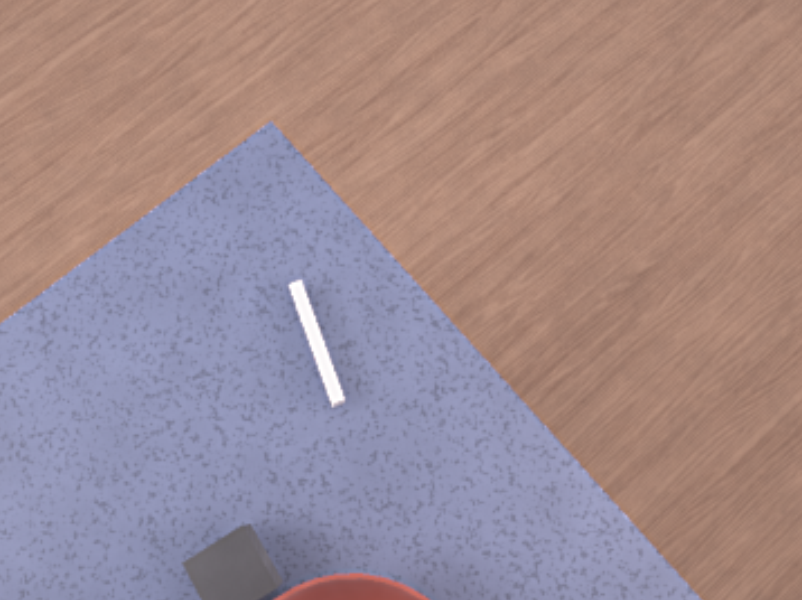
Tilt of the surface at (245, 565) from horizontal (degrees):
1°
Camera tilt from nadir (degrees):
15°
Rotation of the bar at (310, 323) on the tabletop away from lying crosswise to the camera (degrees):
69°
